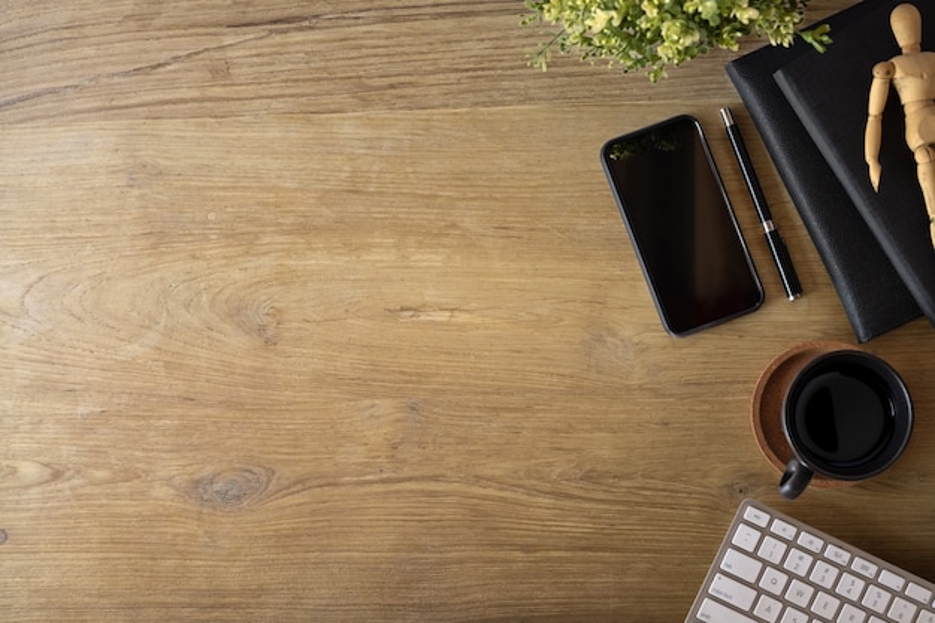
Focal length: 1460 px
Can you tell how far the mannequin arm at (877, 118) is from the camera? I'd estimate 95cm.
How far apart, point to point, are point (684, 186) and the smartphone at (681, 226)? 3cm or so.
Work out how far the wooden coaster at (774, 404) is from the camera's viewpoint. It's about 101cm away.
